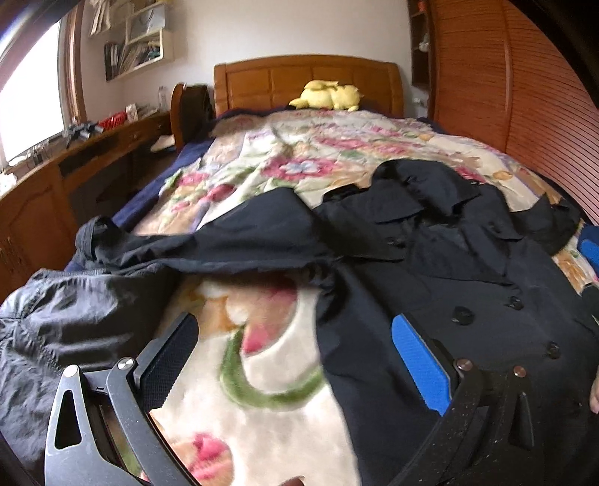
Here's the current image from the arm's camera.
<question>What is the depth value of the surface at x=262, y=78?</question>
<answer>50.4 inches.</answer>
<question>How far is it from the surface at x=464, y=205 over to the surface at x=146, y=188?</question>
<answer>30.2 inches.</answer>
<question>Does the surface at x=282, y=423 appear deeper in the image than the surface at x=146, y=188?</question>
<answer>No.</answer>
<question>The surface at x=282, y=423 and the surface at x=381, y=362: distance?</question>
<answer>3.7 inches.</answer>
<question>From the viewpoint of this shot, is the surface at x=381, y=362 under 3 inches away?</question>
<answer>No.</answer>
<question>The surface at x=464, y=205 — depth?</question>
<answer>12.4 inches.</answer>
